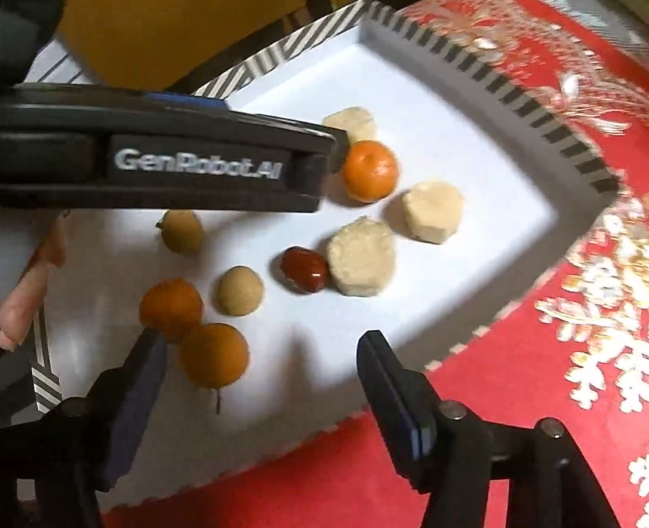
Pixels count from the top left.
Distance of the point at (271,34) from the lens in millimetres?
~628 mm
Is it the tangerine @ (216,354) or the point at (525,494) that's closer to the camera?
The point at (525,494)
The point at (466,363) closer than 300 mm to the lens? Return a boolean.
True
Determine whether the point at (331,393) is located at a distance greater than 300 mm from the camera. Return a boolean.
False
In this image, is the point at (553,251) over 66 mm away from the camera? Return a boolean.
True
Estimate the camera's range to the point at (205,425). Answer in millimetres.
~156 mm
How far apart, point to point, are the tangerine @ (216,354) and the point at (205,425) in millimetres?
~40 mm
